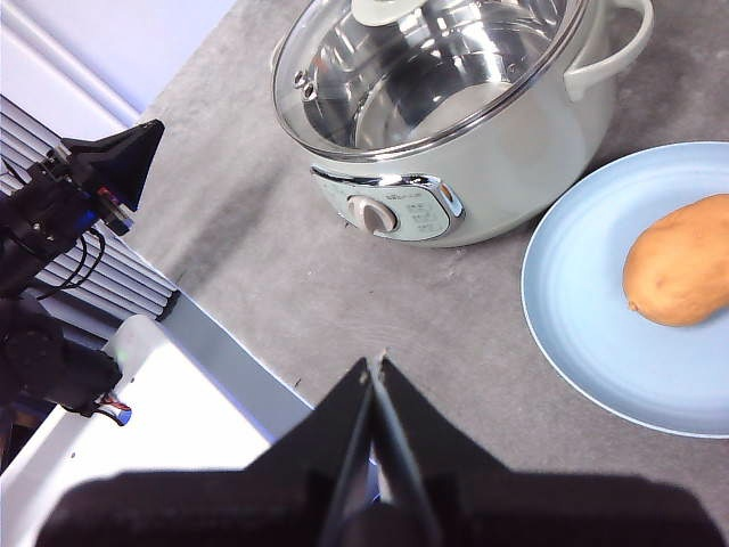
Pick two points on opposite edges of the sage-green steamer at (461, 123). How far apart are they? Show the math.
Actual size ≈ 24.2 cm
Endpoints: (279, 123), (608, 123)
Size in the image = 608 − 279 = 329 px
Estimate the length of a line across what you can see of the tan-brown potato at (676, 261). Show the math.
Actual size ≈ 6.9 cm
Endpoints: (676, 210), (676, 326)
Size in the image = 326 − 210 = 116 px
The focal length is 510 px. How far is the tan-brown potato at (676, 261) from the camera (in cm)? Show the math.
Depth = focal length × actual size / size in the image = 510 × 6.9 / 116 = 30.3 cm
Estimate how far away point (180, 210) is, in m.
0.64
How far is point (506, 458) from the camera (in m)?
0.34
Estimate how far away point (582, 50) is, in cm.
31.2
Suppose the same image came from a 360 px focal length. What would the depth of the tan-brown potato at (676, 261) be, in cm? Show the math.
Depth = focal length × actual size / size in the image = 360 × 6.9 / 116 = 21.4 cm
